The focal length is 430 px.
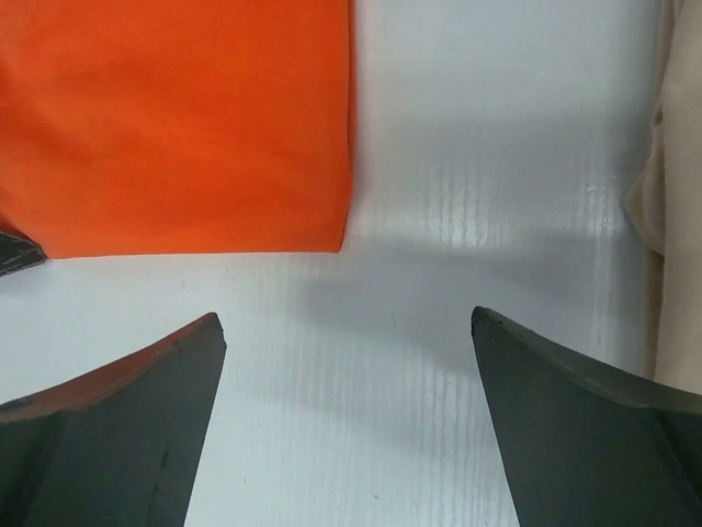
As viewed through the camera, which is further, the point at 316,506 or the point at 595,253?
the point at 316,506

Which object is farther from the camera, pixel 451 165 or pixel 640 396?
pixel 451 165

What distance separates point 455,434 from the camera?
18.6 centimetres

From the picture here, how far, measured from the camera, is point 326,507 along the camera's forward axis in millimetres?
214

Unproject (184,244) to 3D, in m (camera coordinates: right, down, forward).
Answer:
(-0.088, -0.014, 0.221)

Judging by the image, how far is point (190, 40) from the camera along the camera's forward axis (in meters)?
0.204

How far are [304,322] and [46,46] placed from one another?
0.673 ft

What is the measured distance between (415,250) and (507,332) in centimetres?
7.5

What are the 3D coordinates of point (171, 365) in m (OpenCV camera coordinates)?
(-0.045, 0.024, 0.105)

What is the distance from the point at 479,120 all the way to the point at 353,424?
14.9cm

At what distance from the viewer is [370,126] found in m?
0.187

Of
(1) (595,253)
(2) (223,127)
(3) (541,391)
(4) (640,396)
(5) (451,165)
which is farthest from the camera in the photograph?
(2) (223,127)

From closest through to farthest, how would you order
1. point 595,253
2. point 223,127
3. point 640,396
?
point 640,396, point 595,253, point 223,127

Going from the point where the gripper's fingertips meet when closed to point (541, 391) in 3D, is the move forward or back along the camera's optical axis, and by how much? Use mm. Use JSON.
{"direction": "back", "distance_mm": 53}

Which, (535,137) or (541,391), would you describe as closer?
(541,391)

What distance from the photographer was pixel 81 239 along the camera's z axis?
241 millimetres

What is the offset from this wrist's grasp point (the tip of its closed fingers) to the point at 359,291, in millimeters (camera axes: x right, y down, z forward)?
(5, -8, 48)

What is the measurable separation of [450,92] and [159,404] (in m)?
0.155

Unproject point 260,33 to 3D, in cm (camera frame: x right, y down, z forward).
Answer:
(-4.2, -11.0, 19.5)

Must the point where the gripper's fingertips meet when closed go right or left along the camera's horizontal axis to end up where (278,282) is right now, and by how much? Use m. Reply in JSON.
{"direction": "left", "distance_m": 0.036}

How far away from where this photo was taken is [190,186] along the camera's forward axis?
209 mm

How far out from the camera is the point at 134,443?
0.087m

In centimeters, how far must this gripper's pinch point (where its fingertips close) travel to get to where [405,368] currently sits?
5.7

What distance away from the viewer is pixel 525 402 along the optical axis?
0.345 ft

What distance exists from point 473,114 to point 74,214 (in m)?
0.217

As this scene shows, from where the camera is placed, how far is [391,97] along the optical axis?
7.21 inches

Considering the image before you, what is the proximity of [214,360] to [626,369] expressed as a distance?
0.146m
